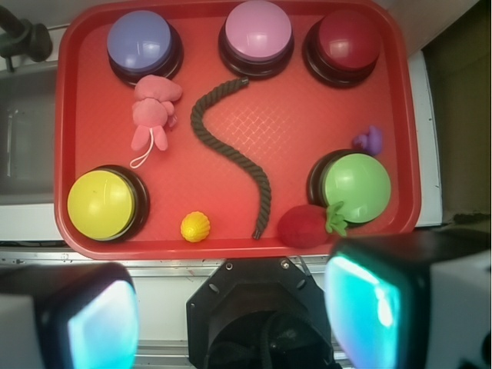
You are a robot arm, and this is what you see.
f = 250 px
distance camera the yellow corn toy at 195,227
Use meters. Roughly 0.255 m from the viewpoint.
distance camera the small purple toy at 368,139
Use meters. Roughly 0.268 m from the viewpoint.
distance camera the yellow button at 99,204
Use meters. Roughly 0.250 m from the viewpoint.
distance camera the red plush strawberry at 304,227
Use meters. Roughly 0.244 m from the viewpoint.
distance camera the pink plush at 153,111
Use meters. Roughly 0.256 m from the viewpoint.
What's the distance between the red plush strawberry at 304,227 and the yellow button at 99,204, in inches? About 8.0 in, straight-line.
